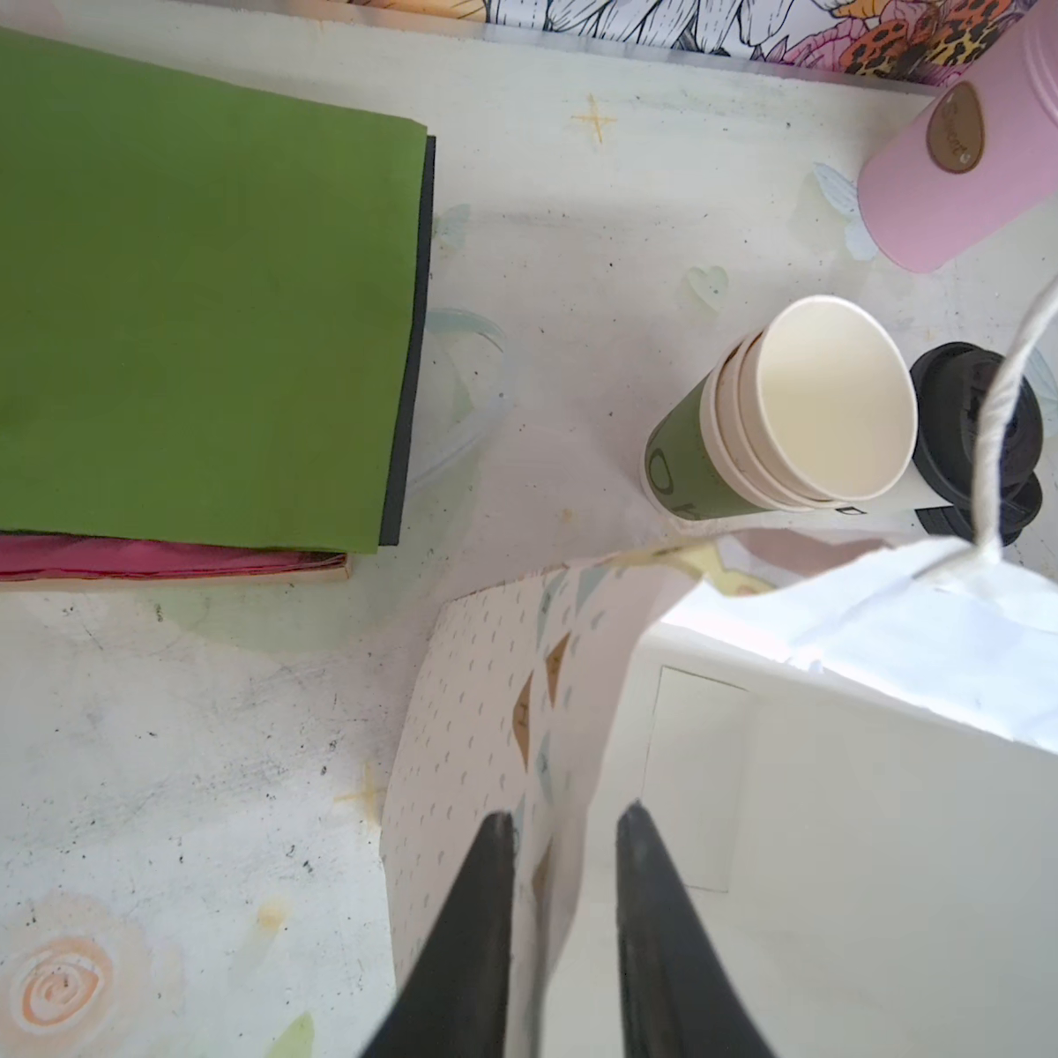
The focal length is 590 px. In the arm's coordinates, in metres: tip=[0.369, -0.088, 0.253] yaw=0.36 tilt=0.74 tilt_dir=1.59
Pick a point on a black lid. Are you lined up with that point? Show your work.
Black lid: pixel (957, 368)
Going straight down, the gripper lands at: (564, 852)
Gap right in the image ~ 0.259 m
Gap up in the image ~ 0.169 m
Image right, in the arm's axes = (cos(yaw), sin(yaw)) = (cos(0.36), sin(0.36)) = (0.936, 0.352)
Image up, in the arm's axes = (-sin(yaw), cos(yaw)) = (-0.352, 0.936)
Move = gap right * image right + gap up * image up = 0.259 * (0.936, 0.352) + 0.169 * (-0.352, 0.936) = (0.183, 0.249) m
Target = tip + move = (0.369, -0.088) + (0.183, 0.249) = (0.552, 0.161) m
Distance to move = sqrt(0.183**2 + 0.249**2) = 0.309 m
Lined up (within 0.02 m)? 0.309 >= 0.02, so no
